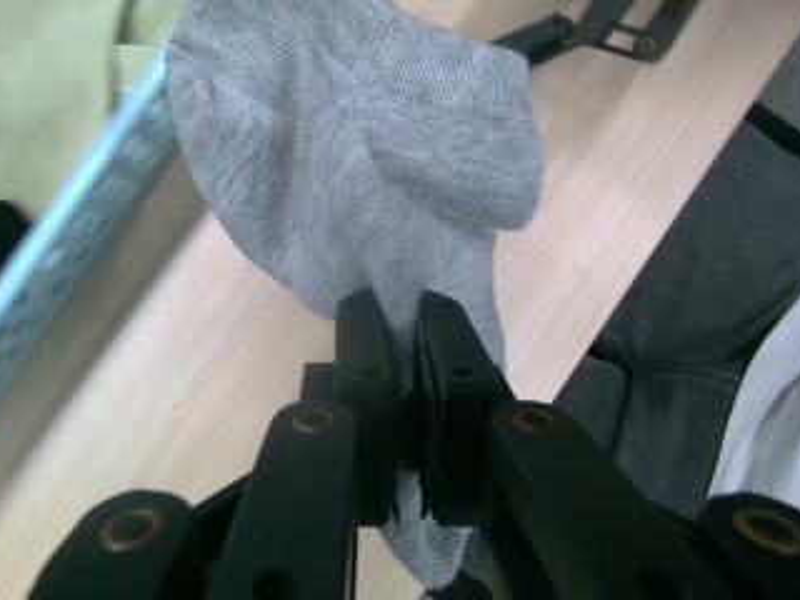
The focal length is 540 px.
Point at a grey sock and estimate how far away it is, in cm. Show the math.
Location: (363, 143)
Opposite edges: (178, 124), (535, 202)
Size in the image = sqrt((535 - 178)^2 + (202 - 124)^2) = 365 px
Real size ≈ 7.0 cm
Depth = focal length * real size / size in the image = 540 * 7.0 / 365 = 10.4 cm
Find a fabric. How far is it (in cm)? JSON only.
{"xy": [796, 443], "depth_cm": 30.9}
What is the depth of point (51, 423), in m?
0.232
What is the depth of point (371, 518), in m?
0.082
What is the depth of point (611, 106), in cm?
25.0
